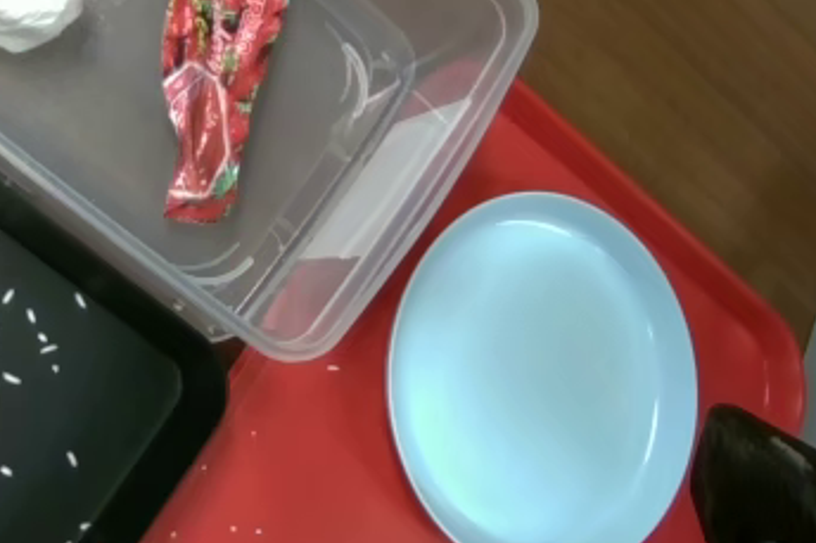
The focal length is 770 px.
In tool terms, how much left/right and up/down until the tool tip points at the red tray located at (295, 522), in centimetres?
left: 1.3 centimeters, down: 21.3 centimeters

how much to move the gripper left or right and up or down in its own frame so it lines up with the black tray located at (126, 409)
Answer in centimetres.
left: 8.2 centimeters, down: 15.6 centimeters

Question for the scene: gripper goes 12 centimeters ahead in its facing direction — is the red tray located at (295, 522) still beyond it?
yep

